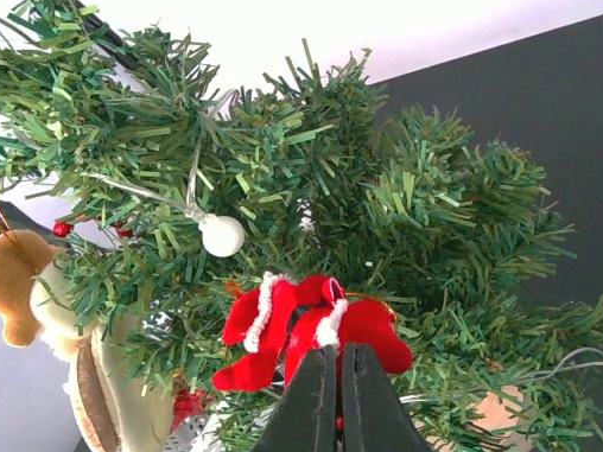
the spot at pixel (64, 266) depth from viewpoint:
21 cm.
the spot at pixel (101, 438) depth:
20 cm.
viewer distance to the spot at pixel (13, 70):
15 cm.
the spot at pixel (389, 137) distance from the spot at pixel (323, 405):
20 cm.
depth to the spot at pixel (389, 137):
25 cm.
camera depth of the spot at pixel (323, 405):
7 cm.
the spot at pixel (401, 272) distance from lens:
25 cm.
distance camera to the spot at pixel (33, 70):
15 cm.
